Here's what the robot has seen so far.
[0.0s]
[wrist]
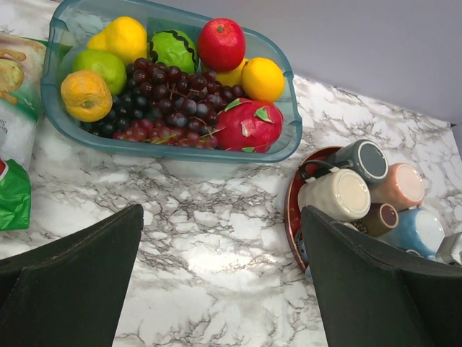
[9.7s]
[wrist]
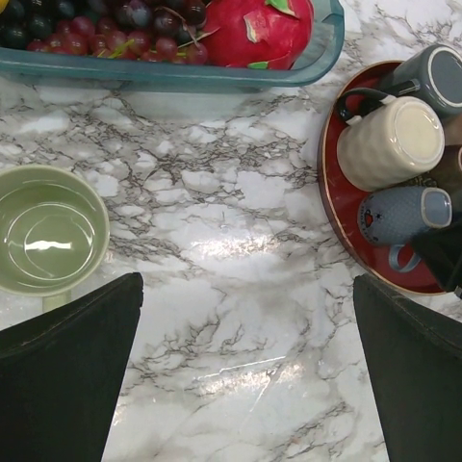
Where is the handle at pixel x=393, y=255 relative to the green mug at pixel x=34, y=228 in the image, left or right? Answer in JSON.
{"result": "right"}
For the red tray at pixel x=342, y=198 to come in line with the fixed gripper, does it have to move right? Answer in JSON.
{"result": false}
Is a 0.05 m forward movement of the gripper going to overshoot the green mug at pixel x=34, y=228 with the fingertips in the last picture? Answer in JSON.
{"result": false}
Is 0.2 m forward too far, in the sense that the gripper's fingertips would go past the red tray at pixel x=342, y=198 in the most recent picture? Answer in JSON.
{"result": false}
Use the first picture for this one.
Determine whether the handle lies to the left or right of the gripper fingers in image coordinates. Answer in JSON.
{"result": "right"}
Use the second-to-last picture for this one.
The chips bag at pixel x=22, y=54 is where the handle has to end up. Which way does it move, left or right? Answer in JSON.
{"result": "left"}
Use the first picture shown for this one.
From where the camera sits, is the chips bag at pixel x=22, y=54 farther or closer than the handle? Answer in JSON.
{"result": "closer"}
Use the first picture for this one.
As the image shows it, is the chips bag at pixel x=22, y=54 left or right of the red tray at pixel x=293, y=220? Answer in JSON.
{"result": "left"}
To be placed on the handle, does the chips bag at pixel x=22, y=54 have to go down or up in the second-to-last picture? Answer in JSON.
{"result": "down"}
